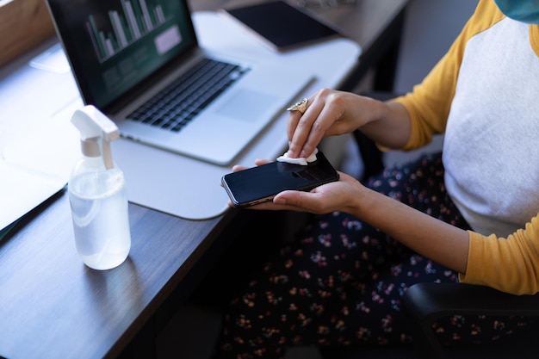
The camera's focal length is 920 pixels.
Q: Is the breadth of the spray bottle smaller than 4 in? Write 1 for yes and 0 for no.
A: 1
Q: Quick one: is the spray bottle nozzle under 4 in wide? Write 1 for yes and 0 for no.
A: 1
Q: what depth is the smartphone at 276,180 at
(in inches) Roughly is fine. Digits only.
A: 45
